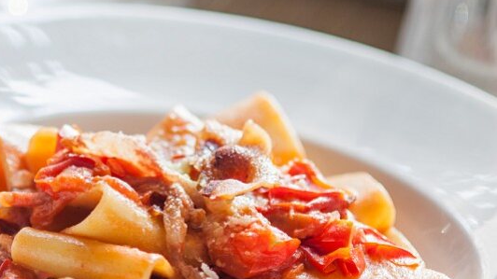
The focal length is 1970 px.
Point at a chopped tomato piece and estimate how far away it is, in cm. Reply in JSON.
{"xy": [252, 251], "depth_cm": 64.3}
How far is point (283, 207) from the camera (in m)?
0.67
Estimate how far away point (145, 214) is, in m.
0.66
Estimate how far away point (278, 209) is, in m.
0.67
